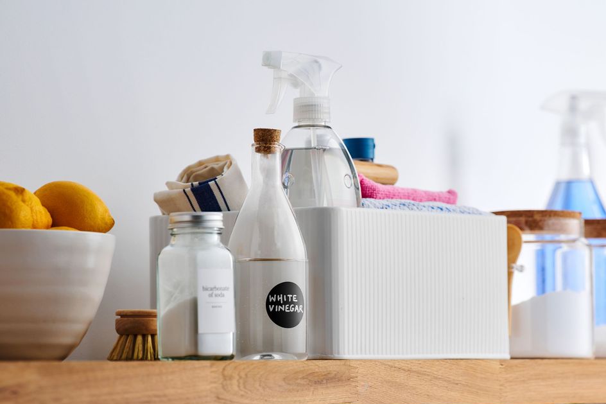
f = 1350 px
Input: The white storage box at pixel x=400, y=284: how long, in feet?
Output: approximately 1 foot
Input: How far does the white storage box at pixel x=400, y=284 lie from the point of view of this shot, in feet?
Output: approximately 4 feet
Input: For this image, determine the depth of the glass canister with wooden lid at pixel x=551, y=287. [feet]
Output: approximately 5 feet
